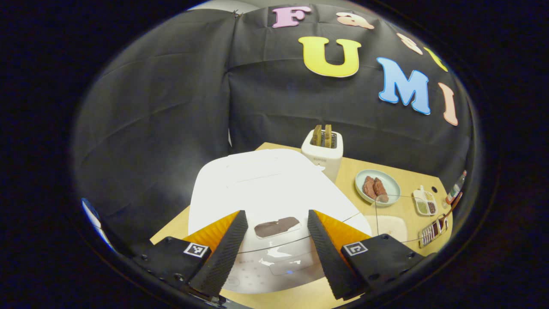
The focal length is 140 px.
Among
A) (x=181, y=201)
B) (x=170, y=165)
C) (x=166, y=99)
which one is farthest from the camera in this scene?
(x=181, y=201)

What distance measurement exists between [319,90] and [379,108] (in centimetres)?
35.1

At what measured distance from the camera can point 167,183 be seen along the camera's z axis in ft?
1.97

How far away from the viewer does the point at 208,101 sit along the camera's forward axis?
0.71 meters

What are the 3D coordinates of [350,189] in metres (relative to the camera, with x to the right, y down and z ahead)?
(0.298, 0.148, 0.461)

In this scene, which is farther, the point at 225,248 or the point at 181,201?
the point at 181,201

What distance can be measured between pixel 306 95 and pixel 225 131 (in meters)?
0.58

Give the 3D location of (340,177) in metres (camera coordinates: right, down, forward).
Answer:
(0.284, 0.106, 0.532)

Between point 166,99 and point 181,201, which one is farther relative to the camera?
point 181,201

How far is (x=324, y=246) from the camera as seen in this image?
83mm

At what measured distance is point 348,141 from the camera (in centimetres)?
68.8

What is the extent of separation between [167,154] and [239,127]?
1.779 ft

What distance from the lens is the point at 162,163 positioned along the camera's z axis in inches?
22.15

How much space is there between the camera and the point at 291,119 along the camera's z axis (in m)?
0.77

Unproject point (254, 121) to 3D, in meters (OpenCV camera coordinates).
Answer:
(-0.129, -0.258, 0.871)

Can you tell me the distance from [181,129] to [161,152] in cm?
18.4

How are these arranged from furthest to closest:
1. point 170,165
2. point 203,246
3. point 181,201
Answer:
point 181,201, point 170,165, point 203,246

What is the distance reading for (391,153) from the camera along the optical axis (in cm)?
58.3

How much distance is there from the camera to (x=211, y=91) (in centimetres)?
69.7

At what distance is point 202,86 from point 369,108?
0.95 m

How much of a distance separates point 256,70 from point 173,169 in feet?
2.74

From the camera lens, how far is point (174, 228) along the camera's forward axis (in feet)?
1.02

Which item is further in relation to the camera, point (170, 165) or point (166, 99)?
point (170, 165)
